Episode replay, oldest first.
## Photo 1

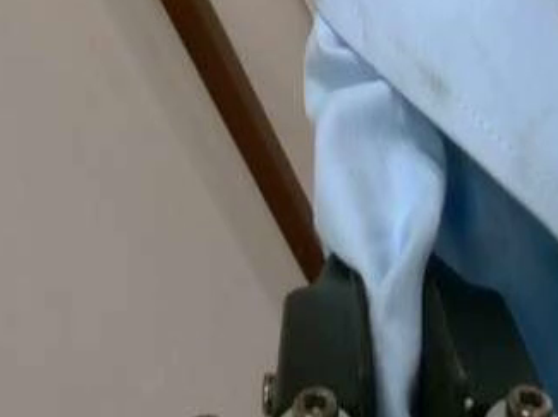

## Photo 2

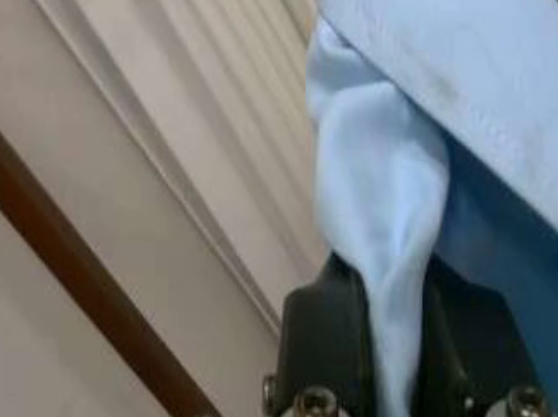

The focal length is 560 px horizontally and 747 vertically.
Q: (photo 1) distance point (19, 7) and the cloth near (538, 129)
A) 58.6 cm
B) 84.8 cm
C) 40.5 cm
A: A
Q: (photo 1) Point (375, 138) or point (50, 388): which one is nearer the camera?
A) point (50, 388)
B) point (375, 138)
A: B
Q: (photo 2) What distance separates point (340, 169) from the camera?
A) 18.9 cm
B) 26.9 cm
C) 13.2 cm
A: C
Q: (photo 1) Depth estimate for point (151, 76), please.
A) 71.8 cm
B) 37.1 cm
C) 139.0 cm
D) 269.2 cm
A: A
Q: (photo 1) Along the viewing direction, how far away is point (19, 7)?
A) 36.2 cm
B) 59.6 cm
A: B
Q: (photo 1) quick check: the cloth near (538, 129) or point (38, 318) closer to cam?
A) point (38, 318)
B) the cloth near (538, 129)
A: B
